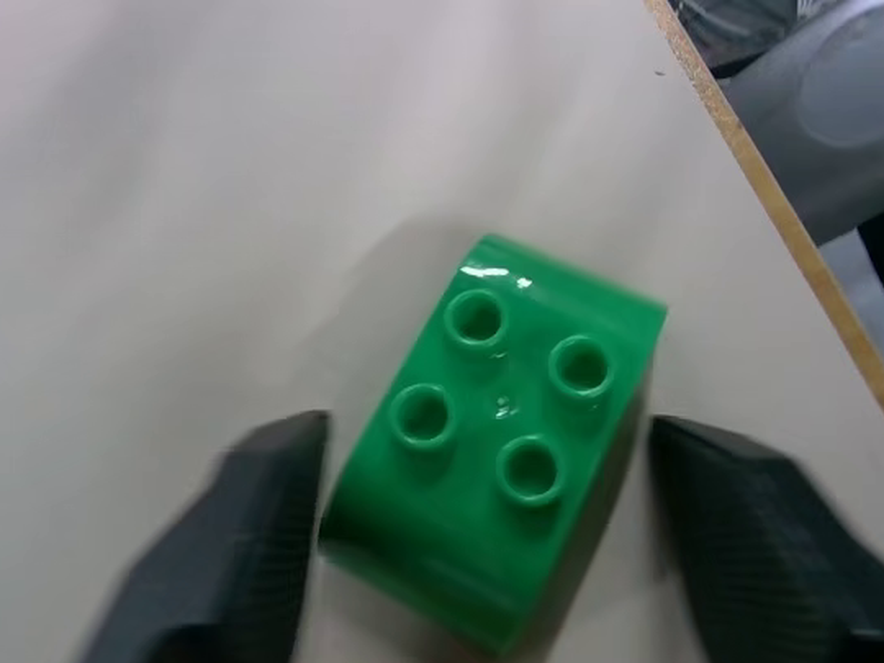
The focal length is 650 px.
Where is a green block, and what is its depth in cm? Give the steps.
Pixel: (491, 431)
Endpoints: (412, 606), (571, 268)
Apparent span = sqrt((571 - 412)**2 + (606 - 268)**2) = 374 px
Real span ~ 5.4 cm
Distance = focal length * real span / apparent span = 650 * 5.4 / 374 = 9.4 cm
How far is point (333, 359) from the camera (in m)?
0.112
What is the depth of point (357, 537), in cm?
8.8
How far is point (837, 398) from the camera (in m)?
0.099
